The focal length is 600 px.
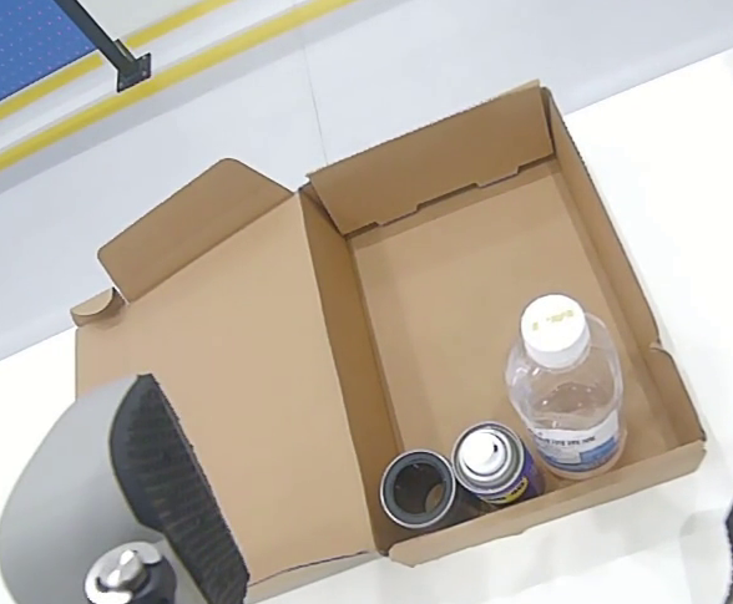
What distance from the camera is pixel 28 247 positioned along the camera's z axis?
2208mm

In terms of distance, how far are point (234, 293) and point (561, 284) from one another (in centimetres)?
26.8

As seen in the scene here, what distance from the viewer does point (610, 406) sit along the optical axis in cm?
28.9

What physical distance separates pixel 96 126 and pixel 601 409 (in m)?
2.44

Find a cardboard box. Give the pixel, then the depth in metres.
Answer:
(429, 162), 0.525 metres

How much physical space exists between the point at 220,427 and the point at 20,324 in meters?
1.82

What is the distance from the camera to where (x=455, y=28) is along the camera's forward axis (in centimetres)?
192.1

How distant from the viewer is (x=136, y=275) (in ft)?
1.93

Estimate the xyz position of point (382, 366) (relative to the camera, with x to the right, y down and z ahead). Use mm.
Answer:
(12, 53, 498)

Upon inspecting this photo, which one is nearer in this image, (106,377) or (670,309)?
(670,309)

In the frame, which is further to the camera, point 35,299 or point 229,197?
point 35,299

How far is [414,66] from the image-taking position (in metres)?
1.91

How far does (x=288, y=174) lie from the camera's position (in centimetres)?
188.9

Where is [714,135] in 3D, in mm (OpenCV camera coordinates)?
(290, -145, 481)

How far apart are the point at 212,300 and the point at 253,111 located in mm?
1674

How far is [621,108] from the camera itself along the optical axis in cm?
53.0

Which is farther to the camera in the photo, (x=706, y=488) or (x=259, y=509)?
(x=259, y=509)

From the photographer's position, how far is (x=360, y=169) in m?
0.53
